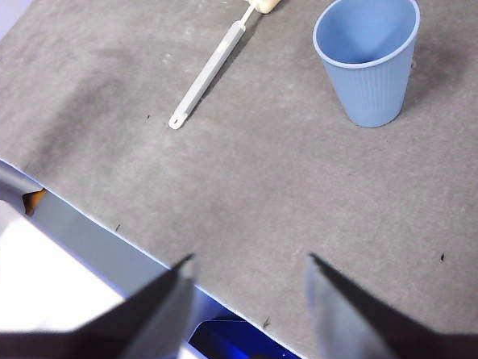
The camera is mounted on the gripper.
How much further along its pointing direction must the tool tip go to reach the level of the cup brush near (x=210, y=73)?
15.2 inches
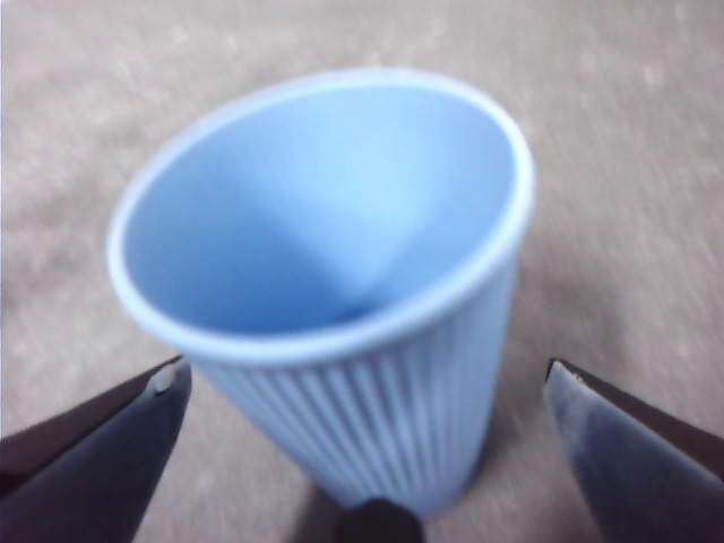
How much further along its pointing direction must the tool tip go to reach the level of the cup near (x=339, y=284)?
1.5 inches
